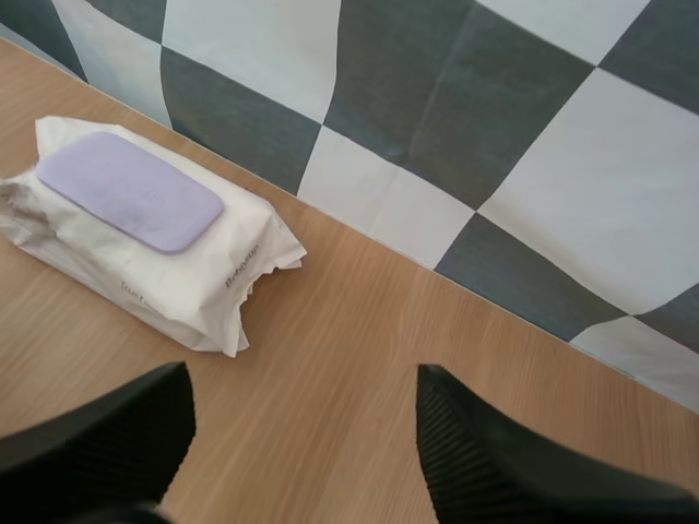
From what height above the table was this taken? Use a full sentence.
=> The camera is 328 mm above the table.
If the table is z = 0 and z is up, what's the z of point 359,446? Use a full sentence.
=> Measured up from the table, point 359,446 is at 0 mm.
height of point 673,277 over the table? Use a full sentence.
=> Relative to the table, the height of point 673,277 is 137 mm.
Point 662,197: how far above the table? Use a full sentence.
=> Point 662,197 is 184 mm above the table.
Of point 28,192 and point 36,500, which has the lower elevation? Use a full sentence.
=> The one that's lower is point 28,192.
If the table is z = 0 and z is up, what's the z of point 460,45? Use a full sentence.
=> Measured up from the table, point 460,45 is at 205 mm.
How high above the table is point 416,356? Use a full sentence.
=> Measured up from the table, point 416,356 is at 0 mm.
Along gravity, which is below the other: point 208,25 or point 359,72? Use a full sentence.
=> Of point 208,25 and point 359,72, point 208,25 is lower.
